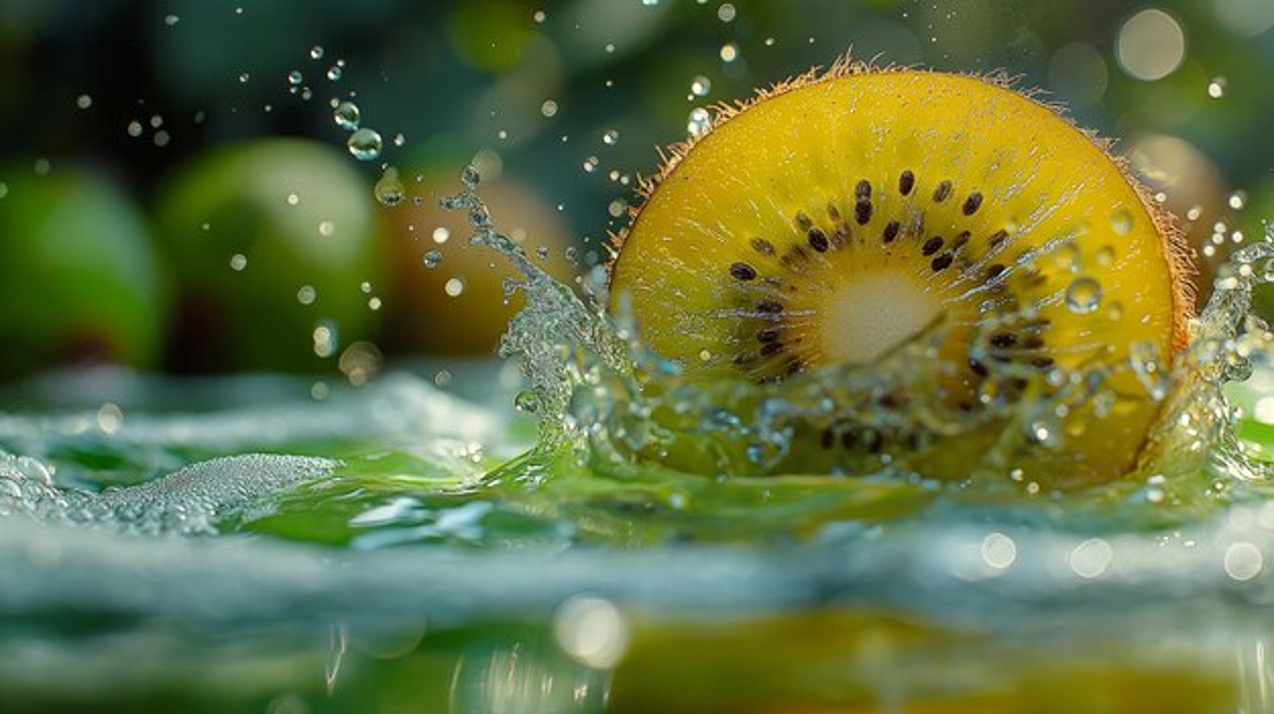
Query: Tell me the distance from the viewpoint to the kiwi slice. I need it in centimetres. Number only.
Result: 24.8
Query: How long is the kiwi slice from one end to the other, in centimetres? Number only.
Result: 5.5
